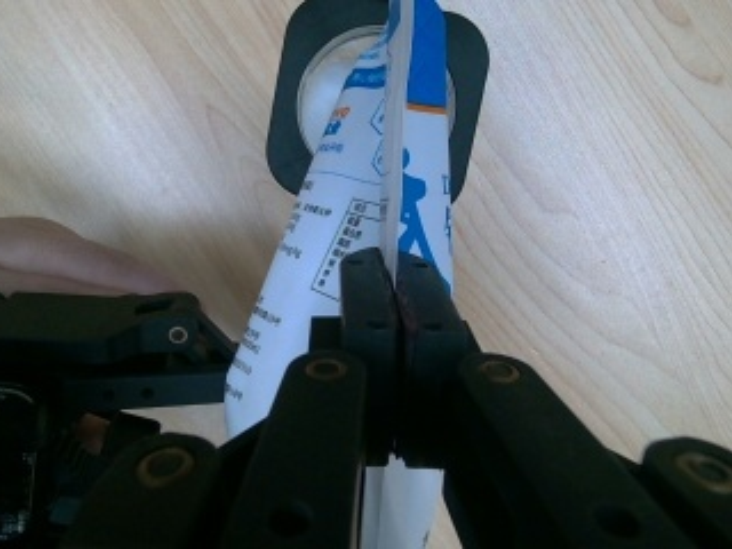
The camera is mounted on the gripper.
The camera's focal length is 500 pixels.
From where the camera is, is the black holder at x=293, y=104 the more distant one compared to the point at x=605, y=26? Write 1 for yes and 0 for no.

0

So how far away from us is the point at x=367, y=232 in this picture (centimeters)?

13.6 cm

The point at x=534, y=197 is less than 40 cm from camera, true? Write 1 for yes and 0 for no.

1

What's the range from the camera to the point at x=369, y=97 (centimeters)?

14.9 cm

